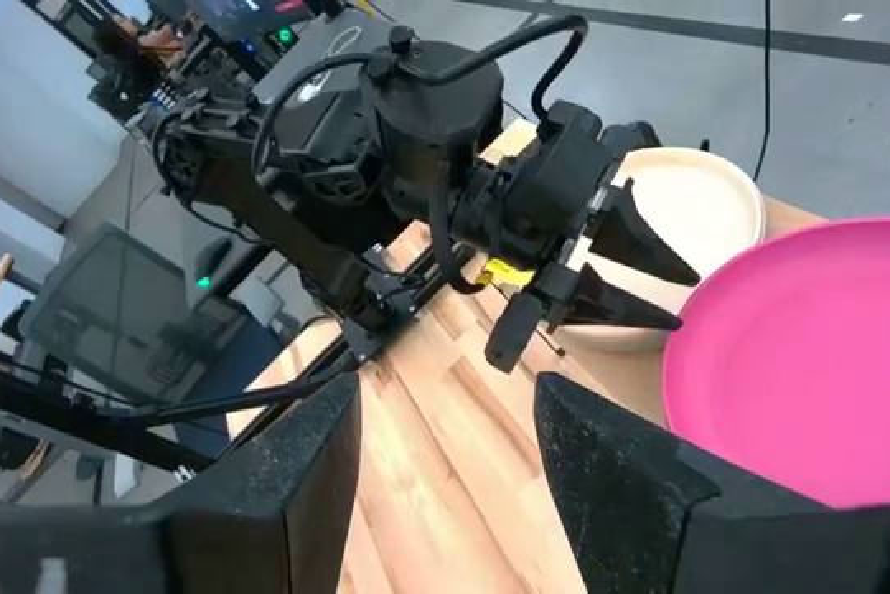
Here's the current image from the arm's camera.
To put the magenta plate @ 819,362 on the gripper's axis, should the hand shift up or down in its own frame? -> Down.
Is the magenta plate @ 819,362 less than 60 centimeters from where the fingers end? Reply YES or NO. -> YES.
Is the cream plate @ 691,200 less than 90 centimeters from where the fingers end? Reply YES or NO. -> YES.
